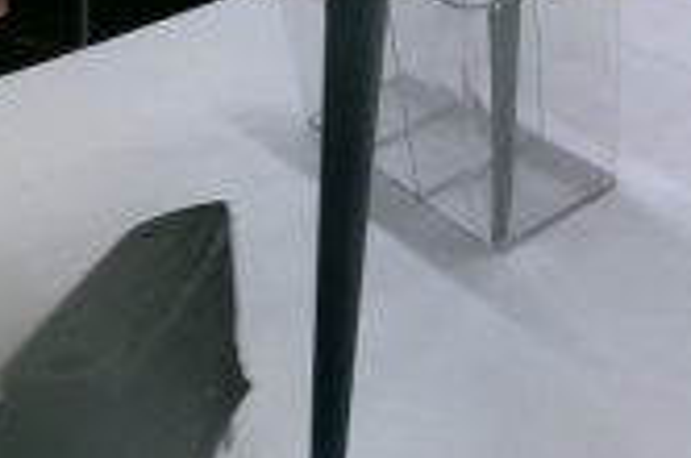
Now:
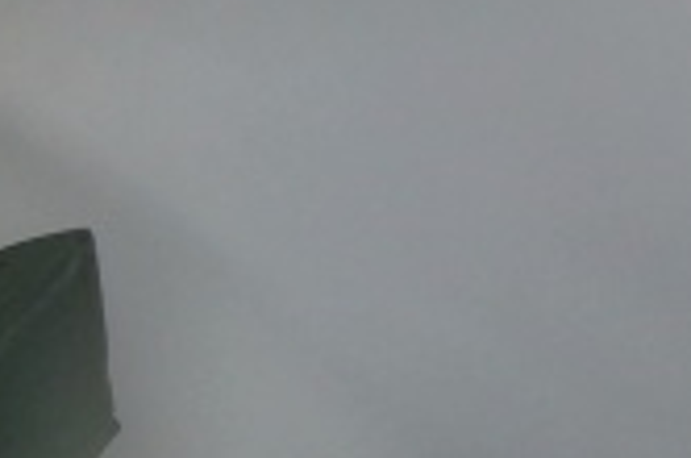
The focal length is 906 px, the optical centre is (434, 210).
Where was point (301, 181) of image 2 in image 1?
out of view
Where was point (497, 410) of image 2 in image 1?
out of view
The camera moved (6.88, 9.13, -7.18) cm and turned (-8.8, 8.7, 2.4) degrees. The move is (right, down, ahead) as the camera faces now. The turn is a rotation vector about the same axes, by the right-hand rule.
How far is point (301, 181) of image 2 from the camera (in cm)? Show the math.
Same point in image 1: out of view, so can't triangulate
Depth ≈ 24.6 cm
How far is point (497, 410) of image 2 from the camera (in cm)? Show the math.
Same point in image 1: out of view, so can't triangulate
Depth ≈ 19.3 cm
